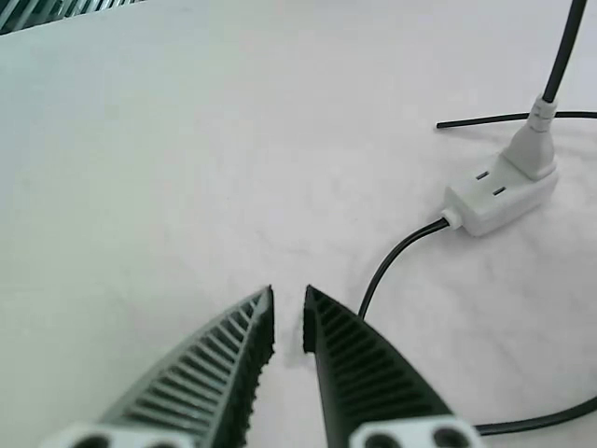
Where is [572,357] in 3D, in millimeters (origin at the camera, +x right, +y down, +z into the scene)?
(112, 54, 174)

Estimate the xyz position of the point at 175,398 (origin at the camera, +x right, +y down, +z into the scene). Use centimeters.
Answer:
(-2.5, 3.5, 8.5)

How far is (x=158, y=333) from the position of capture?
0.23 m

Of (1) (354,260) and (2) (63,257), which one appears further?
(2) (63,257)

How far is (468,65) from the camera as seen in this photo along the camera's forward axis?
0.859 ft

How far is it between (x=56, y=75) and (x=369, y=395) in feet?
1.38

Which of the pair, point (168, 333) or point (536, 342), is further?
point (168, 333)

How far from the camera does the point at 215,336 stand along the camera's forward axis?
0.11 meters

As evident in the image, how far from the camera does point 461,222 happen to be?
0.21 meters

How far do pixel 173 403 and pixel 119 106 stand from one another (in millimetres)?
309

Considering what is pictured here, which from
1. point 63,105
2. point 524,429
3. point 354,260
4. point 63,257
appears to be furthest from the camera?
point 63,105

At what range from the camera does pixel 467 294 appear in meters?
0.20

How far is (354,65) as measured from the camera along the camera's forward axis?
288 mm

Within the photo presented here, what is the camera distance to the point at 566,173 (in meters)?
0.21

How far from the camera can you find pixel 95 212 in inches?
11.33

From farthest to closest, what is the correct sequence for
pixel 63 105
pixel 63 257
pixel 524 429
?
pixel 63 105 > pixel 63 257 > pixel 524 429

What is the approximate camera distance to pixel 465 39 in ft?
0.90

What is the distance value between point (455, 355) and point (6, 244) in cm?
29.9

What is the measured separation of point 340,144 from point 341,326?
16.7 cm

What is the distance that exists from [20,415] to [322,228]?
0.636 feet

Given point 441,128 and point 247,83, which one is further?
point 247,83

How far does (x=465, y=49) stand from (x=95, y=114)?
0.919 ft

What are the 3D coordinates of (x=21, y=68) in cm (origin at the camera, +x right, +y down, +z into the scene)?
(-27.1, -15.3, 41.1)
